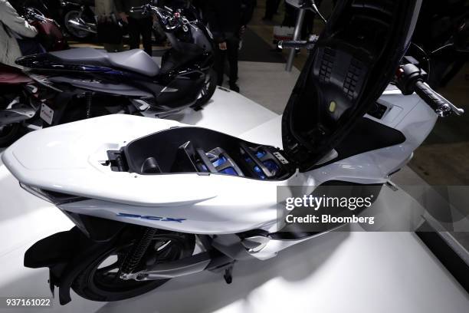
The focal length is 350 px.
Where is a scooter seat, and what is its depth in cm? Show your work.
Position in the image: (111, 60)
Edge pixels: (50, 53), (159, 66)
Size in the image = √((159 - 50)² + (66 - 53)²) = 110 px
Physical size ≈ 64.3 cm
Distance = focal length · physical size / size in the image = 350 · 64.3 / 110 = 204.6 cm
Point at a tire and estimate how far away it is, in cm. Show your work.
Position in the image: (130, 288)
Edge pixels: (77, 292), (193, 235)
Size in the image = √((193 - 77)² + (292 - 235)²) = 129 px
Physical size ≈ 47.1 cm
Distance = focal length · physical size / size in the image = 350 · 47.1 / 129 = 127.8 cm
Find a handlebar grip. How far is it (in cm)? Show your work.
Position in the image: (436, 100)
Edge pixels: (415, 85), (460, 114)
Size in the image = √((460 - 415)² + (114 - 85)²) = 54 px
Physical size ≈ 15.8 cm
Distance = focal length · physical size / size in the image = 350 · 15.8 / 54 = 102.4 cm
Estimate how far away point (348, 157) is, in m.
1.453
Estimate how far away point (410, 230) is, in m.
1.757
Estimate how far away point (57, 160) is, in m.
0.994
